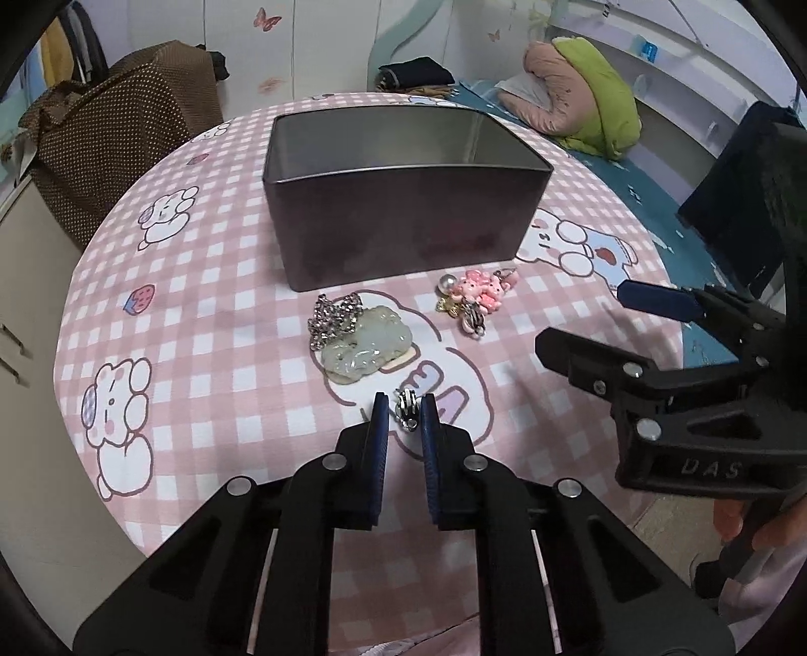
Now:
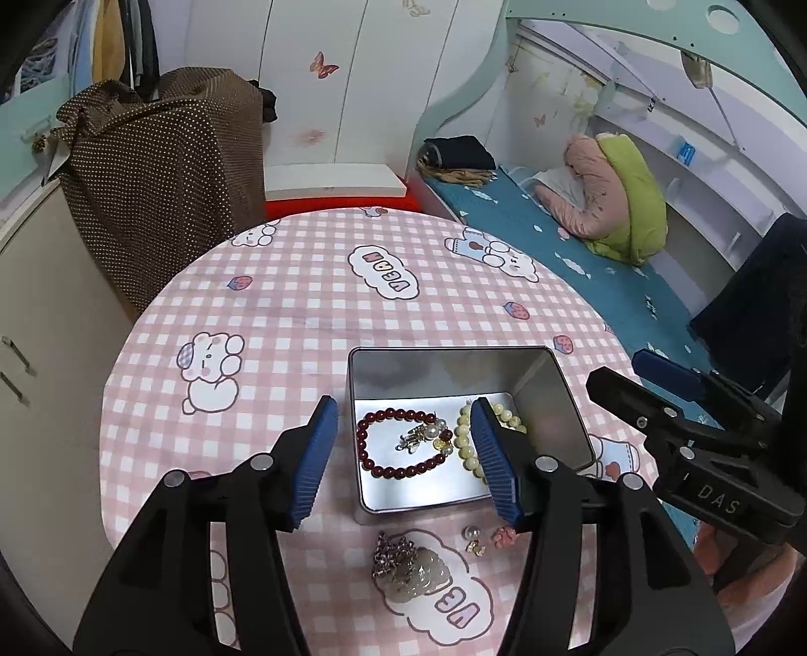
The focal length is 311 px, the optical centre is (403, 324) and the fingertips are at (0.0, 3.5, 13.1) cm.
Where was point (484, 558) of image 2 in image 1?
[460, 324]
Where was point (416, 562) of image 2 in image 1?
[362, 318]
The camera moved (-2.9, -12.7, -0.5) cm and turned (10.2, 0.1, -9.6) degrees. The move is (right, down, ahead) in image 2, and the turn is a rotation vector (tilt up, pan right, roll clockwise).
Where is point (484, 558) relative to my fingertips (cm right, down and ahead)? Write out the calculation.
In image 1: (460, 324)
Lens distortion: too large to triangulate
Depth by eye: about 16.1 cm
Right of the camera: about 5.5 cm
Down from the camera: about 15.9 cm
Offset = (right, down, depth) - fingertips = (5.5, 15.9, 16.1) - (0.0, 3.5, 13.1) = (5.5, 12.4, 3.0) cm
Between the fingers? no
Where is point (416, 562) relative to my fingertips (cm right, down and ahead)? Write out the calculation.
In image 1: (362, 318)
Lens distortion: too large to triangulate
Depth by eye: about 15.0 cm
Right of the camera: about 0.8 cm
Down from the camera: about 14.7 cm
Offset = (right, down, depth) - fingertips = (0.8, 14.7, 15.0) - (0.0, 3.5, 13.1) = (0.8, 11.2, 1.9) cm
Between the fingers? no
